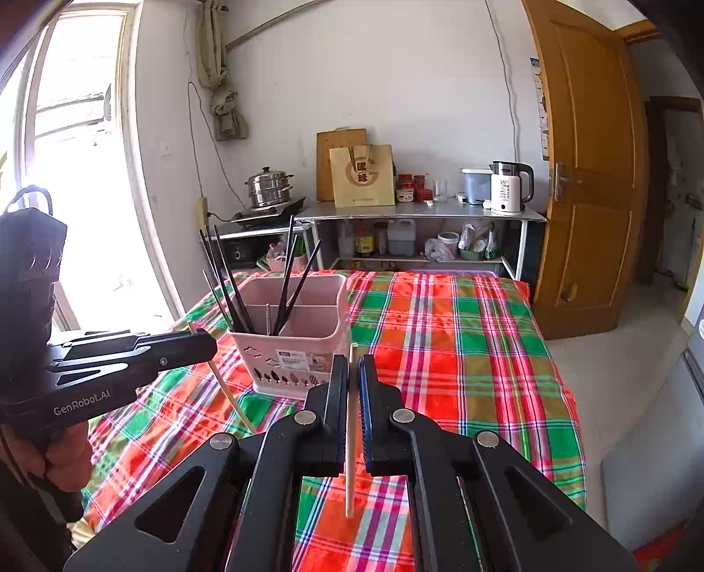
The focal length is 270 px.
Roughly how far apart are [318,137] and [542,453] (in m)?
1.711

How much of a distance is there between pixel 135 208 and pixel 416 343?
4.805 feet

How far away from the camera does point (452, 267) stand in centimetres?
145.7

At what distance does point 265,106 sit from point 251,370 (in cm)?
174.2

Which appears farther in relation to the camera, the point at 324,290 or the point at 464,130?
the point at 464,130

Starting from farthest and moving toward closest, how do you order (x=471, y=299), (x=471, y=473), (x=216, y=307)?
(x=216, y=307) → (x=471, y=299) → (x=471, y=473)

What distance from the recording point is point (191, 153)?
47.90 inches

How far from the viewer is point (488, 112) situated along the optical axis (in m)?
1.122

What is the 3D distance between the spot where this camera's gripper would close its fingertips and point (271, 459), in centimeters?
7.3

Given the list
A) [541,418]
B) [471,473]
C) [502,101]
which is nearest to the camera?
[471,473]

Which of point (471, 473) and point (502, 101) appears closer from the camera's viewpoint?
point (471, 473)

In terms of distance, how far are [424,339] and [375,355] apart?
8.8 centimetres

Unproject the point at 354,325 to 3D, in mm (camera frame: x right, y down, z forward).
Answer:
(8, 53, 484)

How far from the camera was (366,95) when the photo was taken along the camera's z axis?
49.62 inches

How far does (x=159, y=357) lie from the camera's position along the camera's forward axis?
122 mm

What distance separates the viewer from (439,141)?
1296 millimetres

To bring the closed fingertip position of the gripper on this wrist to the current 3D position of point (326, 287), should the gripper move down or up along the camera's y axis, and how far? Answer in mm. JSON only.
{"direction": "up", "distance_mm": 47}

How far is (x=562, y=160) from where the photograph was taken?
804 mm

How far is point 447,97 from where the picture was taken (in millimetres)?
1151

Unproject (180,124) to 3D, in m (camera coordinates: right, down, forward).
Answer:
(-0.964, -0.973, 1.083)

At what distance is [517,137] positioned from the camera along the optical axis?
3.747 ft

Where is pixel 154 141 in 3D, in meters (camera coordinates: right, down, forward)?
(-1.029, -0.809, 0.968)

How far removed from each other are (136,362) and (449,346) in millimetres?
406

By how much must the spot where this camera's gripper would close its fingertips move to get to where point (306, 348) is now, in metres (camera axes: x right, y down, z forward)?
(-0.050, 0.023, 0.170)

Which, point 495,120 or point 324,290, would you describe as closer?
point 324,290

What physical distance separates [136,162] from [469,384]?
1.611 m

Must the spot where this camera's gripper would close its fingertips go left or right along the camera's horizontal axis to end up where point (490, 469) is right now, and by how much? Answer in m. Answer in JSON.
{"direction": "right", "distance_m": 0.036}
